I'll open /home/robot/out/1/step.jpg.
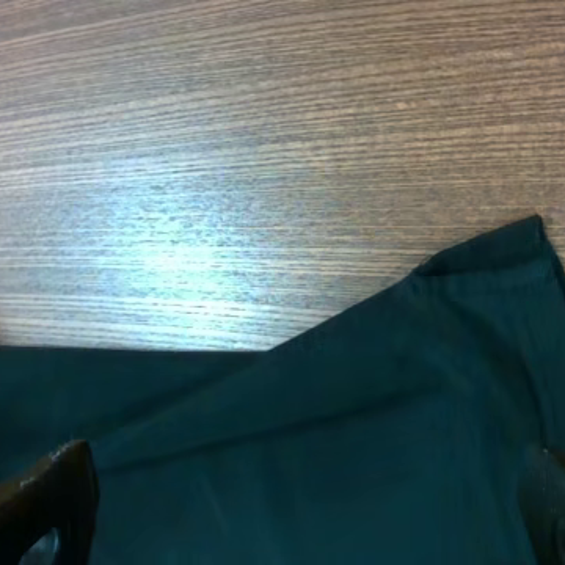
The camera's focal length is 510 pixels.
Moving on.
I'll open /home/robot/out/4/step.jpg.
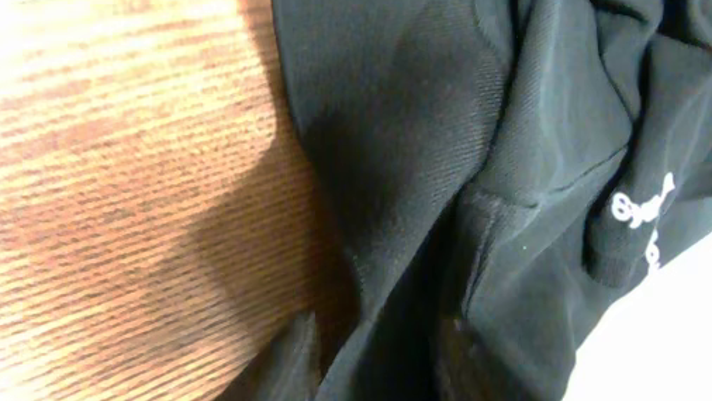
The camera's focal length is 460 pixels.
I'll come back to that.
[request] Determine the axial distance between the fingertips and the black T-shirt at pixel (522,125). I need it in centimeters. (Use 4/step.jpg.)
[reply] Roughly 4.5 cm.
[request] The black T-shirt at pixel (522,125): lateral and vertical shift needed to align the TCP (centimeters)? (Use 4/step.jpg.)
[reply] Right by 3.8 cm, then up by 2.8 cm.
